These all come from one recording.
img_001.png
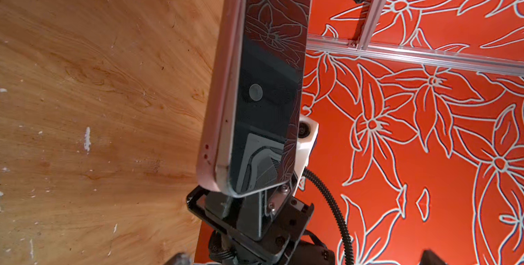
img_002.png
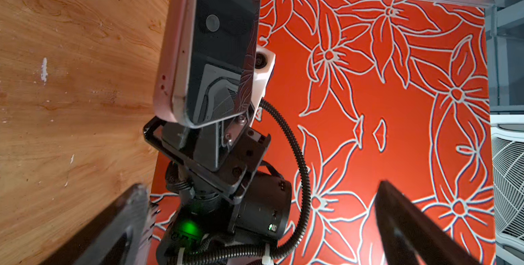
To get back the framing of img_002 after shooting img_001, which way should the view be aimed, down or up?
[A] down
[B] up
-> A
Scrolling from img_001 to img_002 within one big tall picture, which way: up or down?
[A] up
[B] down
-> B
